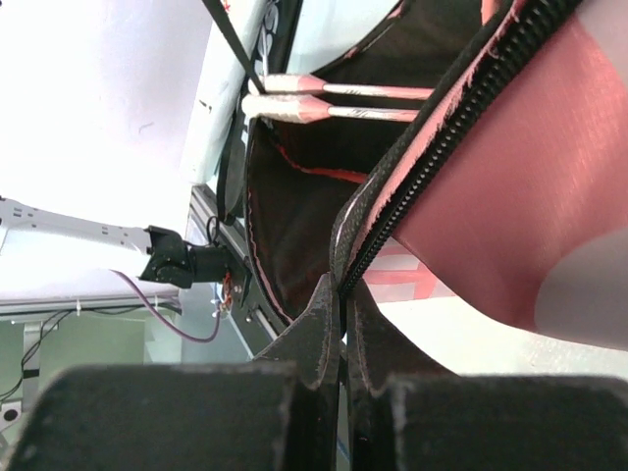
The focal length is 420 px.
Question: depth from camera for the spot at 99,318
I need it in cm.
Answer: Its depth is about 100.6 centimeters.

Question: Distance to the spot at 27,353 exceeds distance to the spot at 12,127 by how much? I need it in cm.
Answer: Depth difference is 14.1 centimeters.

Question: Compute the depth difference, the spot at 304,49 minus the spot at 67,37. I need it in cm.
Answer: My estimate is -22.9 centimeters.

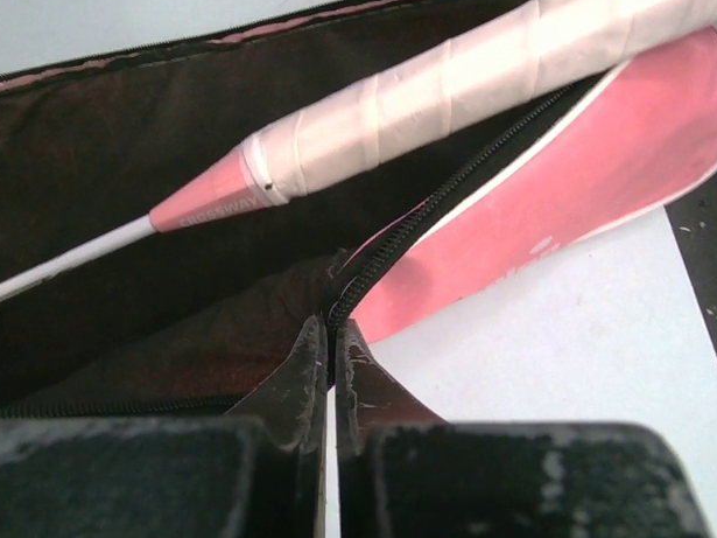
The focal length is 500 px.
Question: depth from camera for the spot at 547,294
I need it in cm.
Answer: Its depth is about 25.2 centimeters.

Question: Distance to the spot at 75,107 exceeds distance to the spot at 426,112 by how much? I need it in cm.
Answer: Depth difference is 12.9 centimeters.

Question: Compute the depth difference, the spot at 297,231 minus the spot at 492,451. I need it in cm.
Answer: My estimate is 22.8 centimeters.

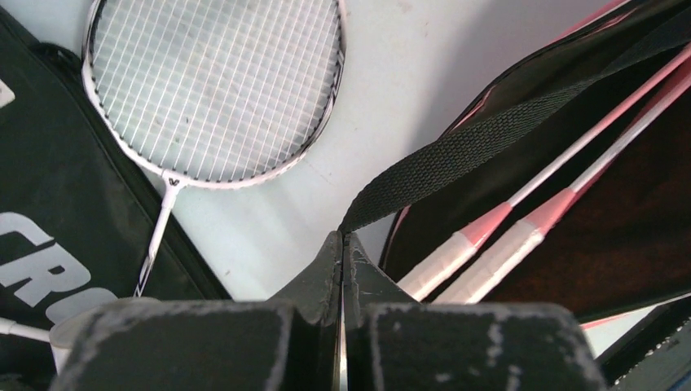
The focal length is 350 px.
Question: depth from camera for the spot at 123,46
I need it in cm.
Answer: Its depth is about 28.2 centimeters.

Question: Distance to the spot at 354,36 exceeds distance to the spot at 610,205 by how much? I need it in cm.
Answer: Depth difference is 4.4 centimeters.

